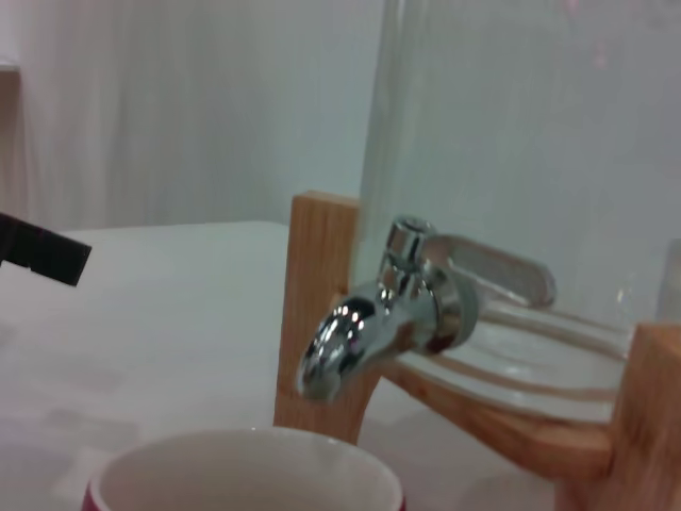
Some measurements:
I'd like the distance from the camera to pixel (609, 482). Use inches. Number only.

8.1

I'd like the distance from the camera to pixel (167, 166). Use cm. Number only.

88.1

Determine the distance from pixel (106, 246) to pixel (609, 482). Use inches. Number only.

21.3

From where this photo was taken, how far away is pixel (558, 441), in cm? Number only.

21.5

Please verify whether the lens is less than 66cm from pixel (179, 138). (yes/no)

no

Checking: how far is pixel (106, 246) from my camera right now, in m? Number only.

0.634

